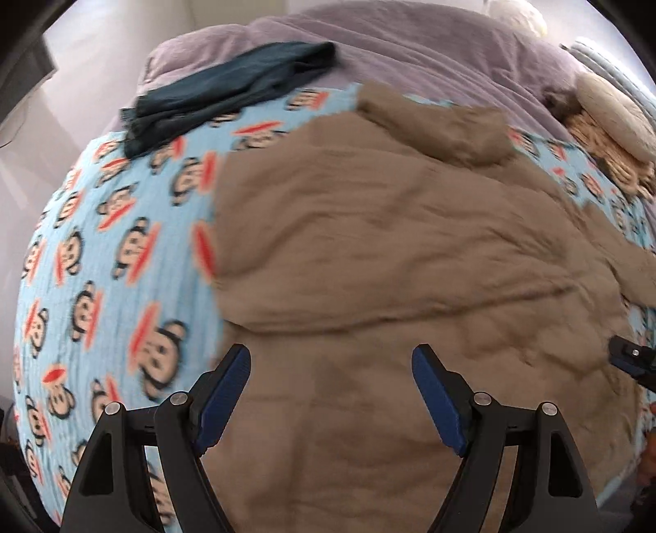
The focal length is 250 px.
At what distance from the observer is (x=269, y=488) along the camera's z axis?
4.90 inches

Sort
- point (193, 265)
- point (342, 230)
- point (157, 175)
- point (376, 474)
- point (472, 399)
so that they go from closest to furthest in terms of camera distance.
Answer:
point (472, 399) < point (376, 474) < point (342, 230) < point (193, 265) < point (157, 175)

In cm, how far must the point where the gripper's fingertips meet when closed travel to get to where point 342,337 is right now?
4.3

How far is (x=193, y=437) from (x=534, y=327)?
260 mm

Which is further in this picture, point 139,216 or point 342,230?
point 139,216

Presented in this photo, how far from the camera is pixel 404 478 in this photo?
0.131 m

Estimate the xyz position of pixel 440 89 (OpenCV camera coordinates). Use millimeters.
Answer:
(236, -409, 390)

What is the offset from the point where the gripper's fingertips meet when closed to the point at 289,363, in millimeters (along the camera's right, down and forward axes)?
(-27, 21, 35)

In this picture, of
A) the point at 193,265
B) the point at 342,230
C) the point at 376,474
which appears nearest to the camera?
the point at 376,474

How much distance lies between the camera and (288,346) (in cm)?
17.0

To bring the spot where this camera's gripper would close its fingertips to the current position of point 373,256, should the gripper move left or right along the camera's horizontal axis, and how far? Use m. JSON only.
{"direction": "right", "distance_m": 0.032}

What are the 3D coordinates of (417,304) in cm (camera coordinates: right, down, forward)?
(6.4, 1.8, 17.8)

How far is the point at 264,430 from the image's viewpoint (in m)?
0.145

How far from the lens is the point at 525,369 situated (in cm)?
16.0

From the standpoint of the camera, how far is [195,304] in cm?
20.8

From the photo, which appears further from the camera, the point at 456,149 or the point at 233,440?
the point at 456,149

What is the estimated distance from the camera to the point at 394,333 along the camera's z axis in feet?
0.571

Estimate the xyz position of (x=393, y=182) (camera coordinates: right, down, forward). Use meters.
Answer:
(0.056, -0.086, 0.205)

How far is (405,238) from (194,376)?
0.209 meters

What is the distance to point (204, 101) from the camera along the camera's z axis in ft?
1.016

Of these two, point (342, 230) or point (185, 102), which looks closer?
point (342, 230)

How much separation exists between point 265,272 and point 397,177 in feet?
0.456

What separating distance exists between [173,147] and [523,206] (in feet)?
1.576

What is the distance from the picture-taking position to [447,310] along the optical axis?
0.584 ft

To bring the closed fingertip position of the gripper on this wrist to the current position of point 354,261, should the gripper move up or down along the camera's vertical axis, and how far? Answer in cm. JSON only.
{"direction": "up", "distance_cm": 4.9}

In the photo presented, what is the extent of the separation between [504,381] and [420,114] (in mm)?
286

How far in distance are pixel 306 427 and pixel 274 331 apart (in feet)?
0.228
